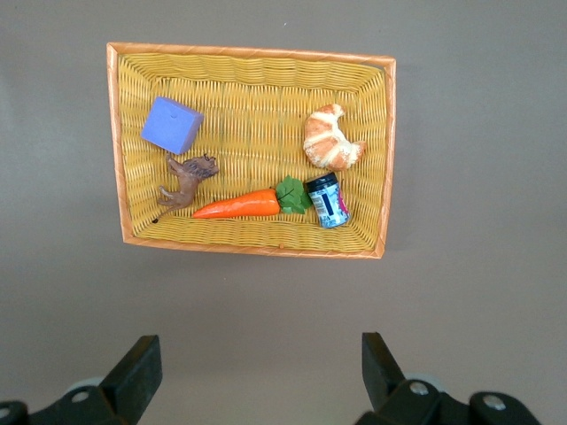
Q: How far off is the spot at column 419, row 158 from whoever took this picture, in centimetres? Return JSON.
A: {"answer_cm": 54.6}
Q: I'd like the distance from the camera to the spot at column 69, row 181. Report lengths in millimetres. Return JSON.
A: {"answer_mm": 563}
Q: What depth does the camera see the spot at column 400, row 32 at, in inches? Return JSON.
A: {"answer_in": 20.1}
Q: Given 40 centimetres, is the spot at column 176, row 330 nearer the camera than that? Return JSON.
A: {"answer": false}
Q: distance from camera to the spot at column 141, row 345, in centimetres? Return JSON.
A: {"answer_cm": 13.5}
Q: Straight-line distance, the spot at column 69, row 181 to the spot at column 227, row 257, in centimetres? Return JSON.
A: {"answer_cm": 28.9}
